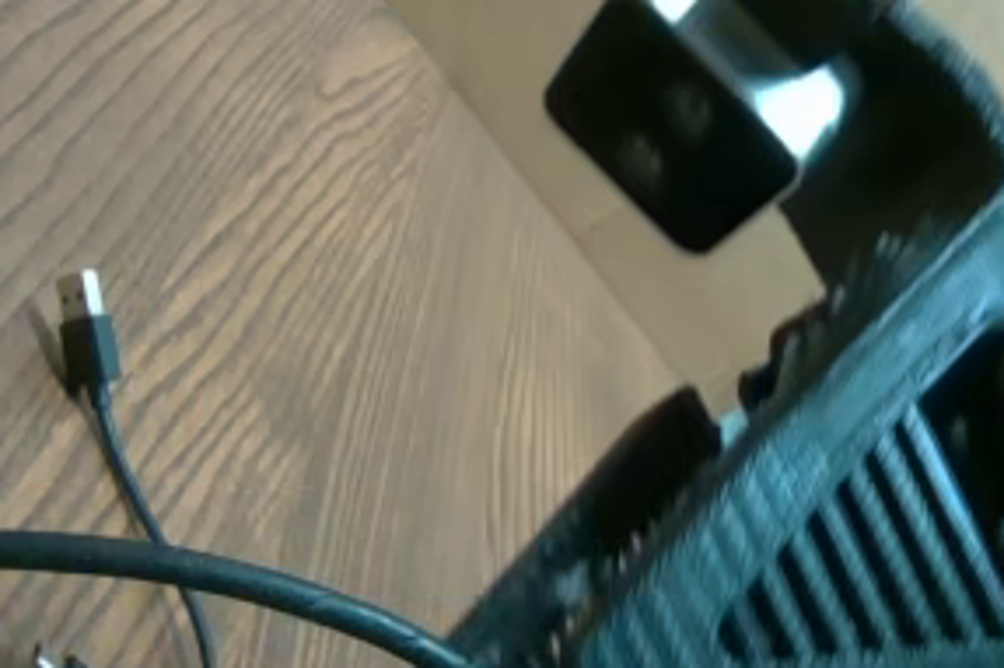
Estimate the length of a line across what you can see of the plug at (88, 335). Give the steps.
Real size ≈ 3.2 cm
Opposite edges: (81, 271), (94, 389)
Size in the image = √((94 − 81)² + (389 − 271)²) = 119 px
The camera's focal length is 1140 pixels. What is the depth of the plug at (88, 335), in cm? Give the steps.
Depth = focal length × real size / size in the image = 1140 × 3.2 / 119 = 30.7 cm
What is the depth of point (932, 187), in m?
0.170
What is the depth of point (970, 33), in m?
0.841
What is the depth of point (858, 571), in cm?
11.7
